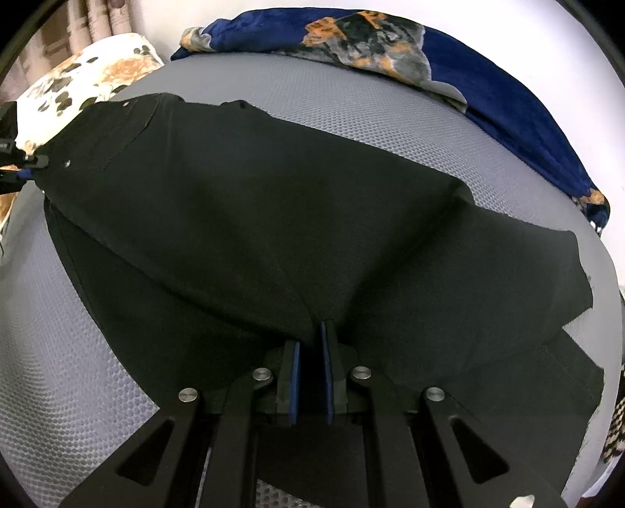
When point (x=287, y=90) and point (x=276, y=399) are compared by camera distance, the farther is point (x=287, y=90).
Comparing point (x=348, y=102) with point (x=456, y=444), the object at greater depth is point (x=348, y=102).
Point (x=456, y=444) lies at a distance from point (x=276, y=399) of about 5 cm.
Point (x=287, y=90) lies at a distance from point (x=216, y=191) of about 21 cm.
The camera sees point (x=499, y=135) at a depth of 24 cm.
